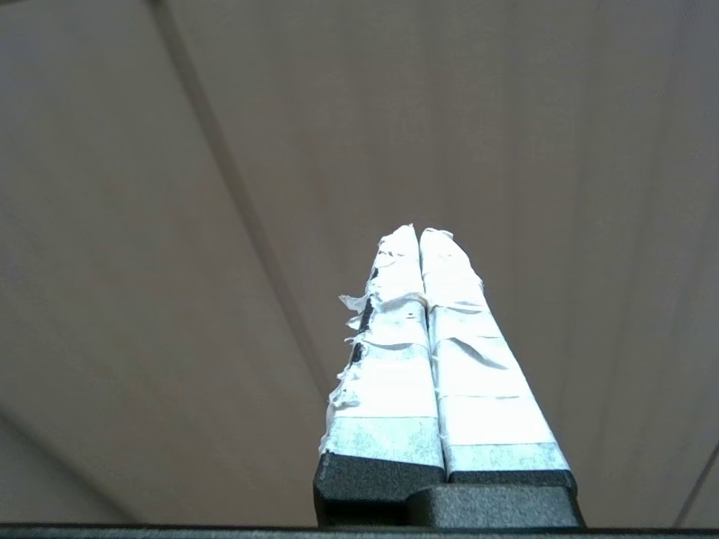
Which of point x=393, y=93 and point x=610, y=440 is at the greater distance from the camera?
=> point x=610, y=440
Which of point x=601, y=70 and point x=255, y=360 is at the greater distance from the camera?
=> point x=255, y=360
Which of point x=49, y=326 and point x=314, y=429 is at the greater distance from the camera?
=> point x=314, y=429
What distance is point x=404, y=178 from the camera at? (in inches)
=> 12.6
